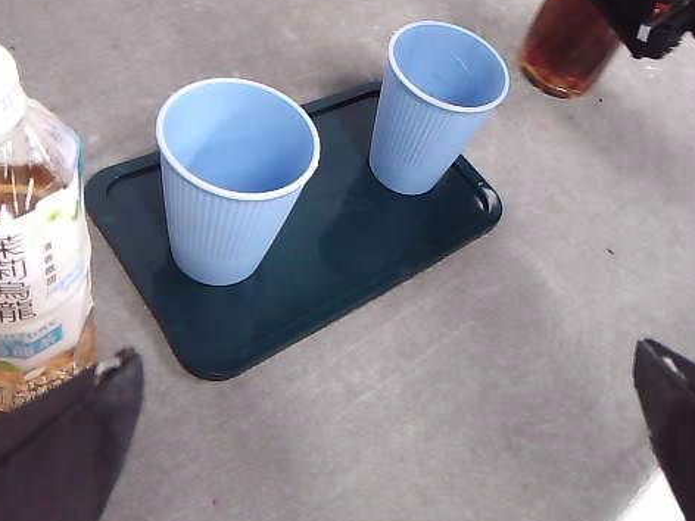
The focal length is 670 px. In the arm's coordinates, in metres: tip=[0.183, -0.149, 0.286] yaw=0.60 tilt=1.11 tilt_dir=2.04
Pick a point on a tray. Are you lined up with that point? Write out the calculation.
Tray: at (355, 237)
Spot straight below the gripper: below the image
Error right in the image ≈ 0.036 m
Error up in the image ≈ 0.233 m
Image right, in the arm's axes = (cos(yaw), sin(yaw)) = (cos(0.60), sin(0.60)) = (0.825, 0.565)
Image up, in the arm's axes = (-sin(yaw), cos(yaw)) = (-0.565, 0.825)
Move = error right × image right + error up × image up = 0.036 × (0.825, 0.565) + 0.233 × (-0.565, 0.825) = (-0.102, 0.213) m
New position = tip + move = (0.183, -0.149) + (-0.102, 0.213) = (0.081, 0.064) m
Length of the move = √((-0.102)² + 0.213²) = 0.236 m
Lined up (within 0.02 m)? 0.236 ≥ 0.02, so no
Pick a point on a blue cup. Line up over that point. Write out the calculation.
Blue cup: at (240, 146)
Spot straight below the gripper: below the image
Error right in the image ≈ -0.048 m
Error up in the image ≈ 0.231 m
Image right, in the arm's axes = (cos(yaw), sin(yaw)) = (cos(0.60), sin(0.60)) = (0.825, 0.565)
Image up, in the arm's axes = (-sin(yaw), cos(yaw)) = (-0.565, 0.825)
Move = error right × image right + error up × image up = -0.048 × (0.825, 0.565) + 0.231 × (-0.565, 0.825) = (-0.170, 0.163) m
New position = tip + move = (0.183, -0.149) + (-0.170, 0.163) = (0.013, 0.014) m
Length of the move = √((-0.170)² + 0.163²) = 0.236 m
Lined up before moving (within 0.02 m)? 0.236 ≥ 0.02, so no
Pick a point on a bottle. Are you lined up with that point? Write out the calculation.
Bottle: at (2, 252)
Spot straight below the gripper: below the image
Error right in the image ≈ -0.112 m
Error up in the image ≈ 0.082 m
Image right, in the arm's axes = (cos(yaw), sin(yaw)) = (cos(0.60), sin(0.60)) = (0.825, 0.565)
Image up, in the arm's axes = (-sin(yaw), cos(yaw)) = (-0.565, 0.825)
Move = error right × image right + error up × image up = -0.112 × (0.825, 0.565) + 0.082 × (-0.565, 0.825) = (-0.139, 0.004) m
New position = tip + move = (0.183, -0.149) + (-0.139, 0.004) = (0.044, -0.145) m
Length of the move = √((-0.139)² + 0.004²) = 0.139 m
Lined up (within 0.02 m)? 0.139 ≥ 0.02, so no
